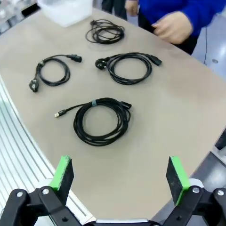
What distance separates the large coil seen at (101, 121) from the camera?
18.6 inches.
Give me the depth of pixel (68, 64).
23.7 inches.
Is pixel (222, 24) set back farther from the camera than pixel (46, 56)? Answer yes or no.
Yes.
